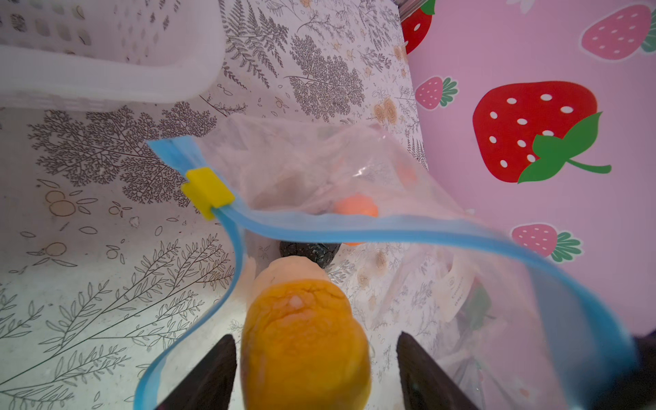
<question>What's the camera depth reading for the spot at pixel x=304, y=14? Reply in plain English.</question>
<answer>About 0.308 meters from the camera.</answer>
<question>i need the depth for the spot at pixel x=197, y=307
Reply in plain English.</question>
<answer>Approximately 0.190 meters.</answer>
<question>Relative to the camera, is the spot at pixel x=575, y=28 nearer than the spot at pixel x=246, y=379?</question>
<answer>No.</answer>
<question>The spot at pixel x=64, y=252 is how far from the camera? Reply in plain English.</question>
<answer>That's 0.145 meters.</answer>
